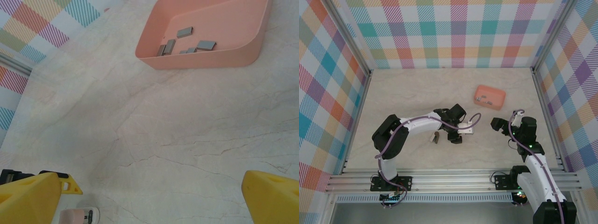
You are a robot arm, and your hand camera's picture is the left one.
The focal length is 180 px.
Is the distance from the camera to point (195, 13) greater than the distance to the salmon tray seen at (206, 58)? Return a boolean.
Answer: true
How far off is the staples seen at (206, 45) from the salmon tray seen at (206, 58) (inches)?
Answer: 2.0
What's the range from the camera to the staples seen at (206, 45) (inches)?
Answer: 10.5
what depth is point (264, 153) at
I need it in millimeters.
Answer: 179
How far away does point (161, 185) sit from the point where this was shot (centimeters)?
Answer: 23.3
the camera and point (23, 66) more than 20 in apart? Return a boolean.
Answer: true
